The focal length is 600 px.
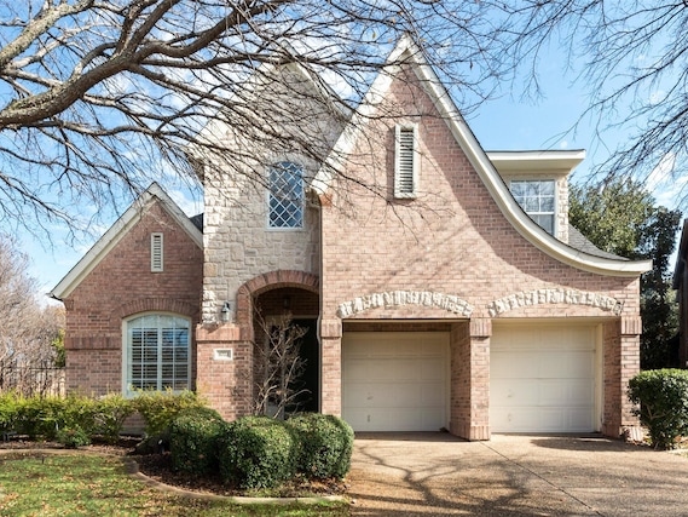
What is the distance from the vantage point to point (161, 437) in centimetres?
963

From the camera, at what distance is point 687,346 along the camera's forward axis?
1832 centimetres

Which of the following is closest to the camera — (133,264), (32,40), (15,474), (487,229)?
(32,40)

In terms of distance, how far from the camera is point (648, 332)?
21.4m

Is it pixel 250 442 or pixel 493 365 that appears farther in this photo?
pixel 493 365

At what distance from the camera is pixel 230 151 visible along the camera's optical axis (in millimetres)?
6730

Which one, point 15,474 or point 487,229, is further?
point 487,229

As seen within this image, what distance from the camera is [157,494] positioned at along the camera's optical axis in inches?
276

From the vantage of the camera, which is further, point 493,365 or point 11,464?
point 493,365

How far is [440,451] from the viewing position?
10.4 m

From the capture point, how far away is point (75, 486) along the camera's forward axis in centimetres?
752

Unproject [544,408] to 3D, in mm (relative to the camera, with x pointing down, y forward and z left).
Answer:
(3213, 12811, -4302)

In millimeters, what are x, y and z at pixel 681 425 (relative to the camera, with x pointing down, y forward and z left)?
(2819, 10060, -5700)

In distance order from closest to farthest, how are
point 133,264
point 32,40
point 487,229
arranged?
point 32,40
point 487,229
point 133,264

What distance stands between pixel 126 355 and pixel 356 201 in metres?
6.29

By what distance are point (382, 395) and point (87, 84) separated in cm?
977

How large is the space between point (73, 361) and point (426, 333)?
25.5 feet

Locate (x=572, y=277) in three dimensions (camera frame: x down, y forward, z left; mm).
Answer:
(372, 11504, -4402)

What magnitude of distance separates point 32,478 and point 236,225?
19.8 ft

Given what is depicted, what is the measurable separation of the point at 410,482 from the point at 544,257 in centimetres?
554

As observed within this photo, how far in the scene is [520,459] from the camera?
9516 mm

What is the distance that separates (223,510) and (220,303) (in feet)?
20.6

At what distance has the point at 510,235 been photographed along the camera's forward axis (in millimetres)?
11540
